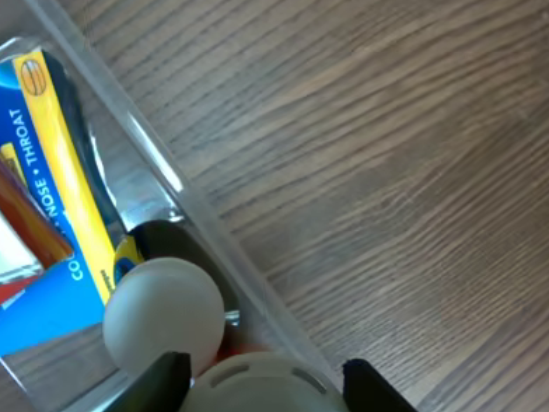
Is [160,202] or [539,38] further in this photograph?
[539,38]

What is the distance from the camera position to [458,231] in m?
0.242

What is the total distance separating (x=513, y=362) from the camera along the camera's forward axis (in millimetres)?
246

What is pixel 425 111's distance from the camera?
9.41 inches

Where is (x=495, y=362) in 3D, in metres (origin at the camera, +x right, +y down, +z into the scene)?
(0.119, 0.084, 0.245)

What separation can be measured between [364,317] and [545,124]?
14.3 cm

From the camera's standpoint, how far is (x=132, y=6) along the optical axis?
0.722ft

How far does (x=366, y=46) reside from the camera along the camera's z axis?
0.235 m

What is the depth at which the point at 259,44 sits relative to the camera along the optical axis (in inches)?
8.98

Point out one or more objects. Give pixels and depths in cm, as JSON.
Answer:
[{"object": "white-capped bottle", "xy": [254, 397], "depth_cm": 7.1}]

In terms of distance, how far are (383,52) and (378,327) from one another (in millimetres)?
142

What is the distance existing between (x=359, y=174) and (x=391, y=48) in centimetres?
6.7

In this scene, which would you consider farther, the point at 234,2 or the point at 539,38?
the point at 539,38

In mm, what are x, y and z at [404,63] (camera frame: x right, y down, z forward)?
(67, -73, 237)

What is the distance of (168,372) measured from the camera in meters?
0.081

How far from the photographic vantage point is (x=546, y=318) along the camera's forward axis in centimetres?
24.9

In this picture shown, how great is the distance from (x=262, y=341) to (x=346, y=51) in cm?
15.3
